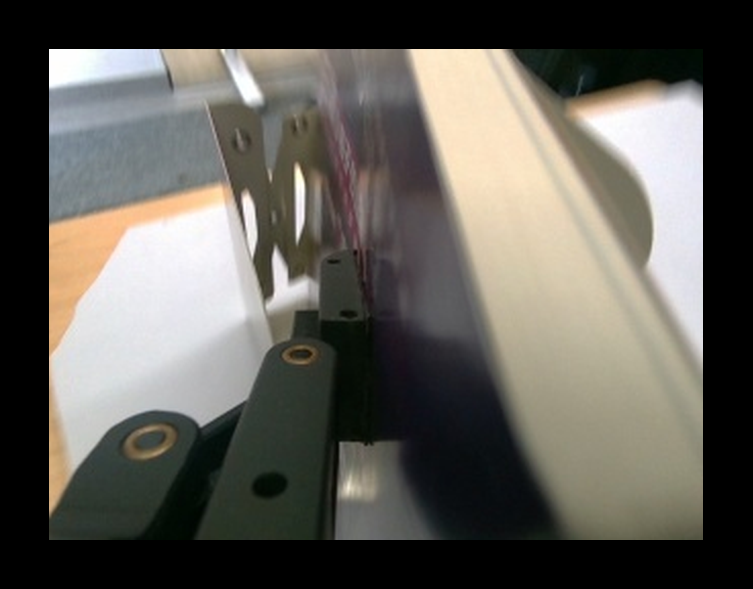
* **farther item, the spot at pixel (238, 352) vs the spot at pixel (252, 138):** spot at pixel (238, 352)
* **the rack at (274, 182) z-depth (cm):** 23.1
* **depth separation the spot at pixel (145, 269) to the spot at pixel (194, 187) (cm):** 98.5
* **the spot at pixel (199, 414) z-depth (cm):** 28.0
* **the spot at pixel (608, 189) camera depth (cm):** 20.5
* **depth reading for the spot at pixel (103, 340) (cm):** 30.0
